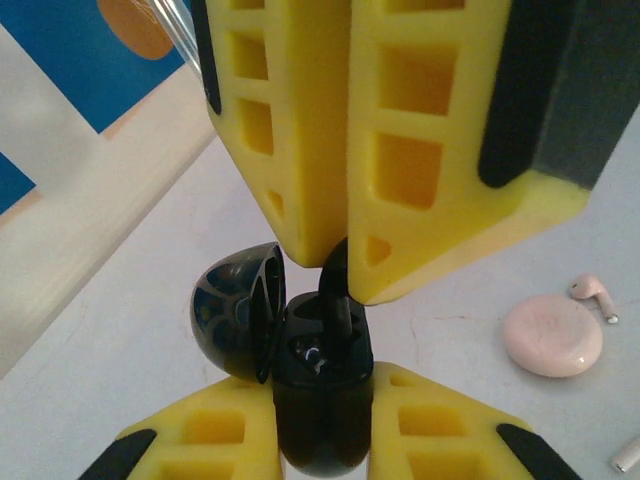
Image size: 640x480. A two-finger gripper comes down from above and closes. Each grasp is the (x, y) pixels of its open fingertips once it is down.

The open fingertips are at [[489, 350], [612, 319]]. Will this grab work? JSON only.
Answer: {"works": true}

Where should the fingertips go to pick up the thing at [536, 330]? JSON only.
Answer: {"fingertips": [[484, 339], [627, 343]]}

